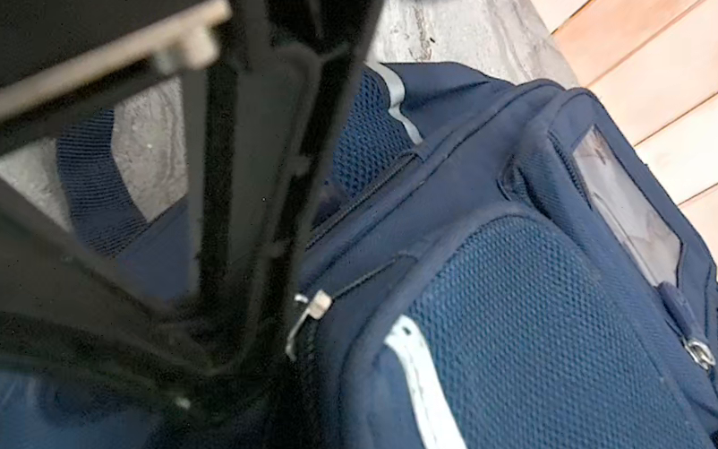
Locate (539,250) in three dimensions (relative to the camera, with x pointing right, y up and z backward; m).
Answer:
(0.049, -0.006, -0.163)

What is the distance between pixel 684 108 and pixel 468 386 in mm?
509

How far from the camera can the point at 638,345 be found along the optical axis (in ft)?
0.581

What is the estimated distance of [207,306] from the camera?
92 millimetres

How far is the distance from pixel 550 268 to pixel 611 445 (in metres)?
0.043

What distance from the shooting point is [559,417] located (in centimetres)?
14.3

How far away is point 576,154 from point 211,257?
0.608 ft

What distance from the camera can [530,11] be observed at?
568mm

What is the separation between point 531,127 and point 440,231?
9.6 cm

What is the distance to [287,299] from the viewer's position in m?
0.090

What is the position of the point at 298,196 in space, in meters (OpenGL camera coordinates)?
(-0.008, 0.004, -0.077)

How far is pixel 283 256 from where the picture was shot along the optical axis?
85 millimetres

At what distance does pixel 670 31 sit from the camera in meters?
0.539

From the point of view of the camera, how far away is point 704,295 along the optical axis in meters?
0.287

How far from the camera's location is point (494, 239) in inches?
5.98

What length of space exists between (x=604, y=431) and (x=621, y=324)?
3.4cm

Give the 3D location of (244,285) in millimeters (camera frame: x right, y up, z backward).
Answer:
(-16, -8, -87)

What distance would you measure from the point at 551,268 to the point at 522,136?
66 millimetres
